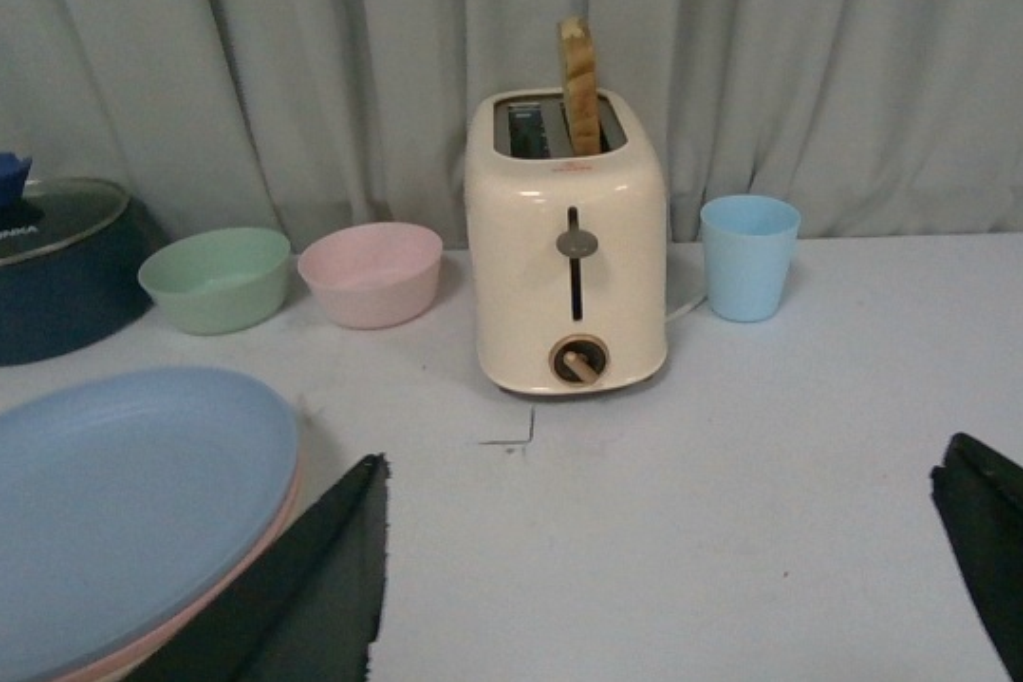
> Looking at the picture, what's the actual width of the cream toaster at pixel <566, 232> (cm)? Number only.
12.4
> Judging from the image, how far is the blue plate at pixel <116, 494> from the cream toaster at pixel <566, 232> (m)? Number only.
0.316
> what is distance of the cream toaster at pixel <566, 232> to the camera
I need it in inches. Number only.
17.3
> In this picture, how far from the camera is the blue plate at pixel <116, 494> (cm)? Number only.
45.5
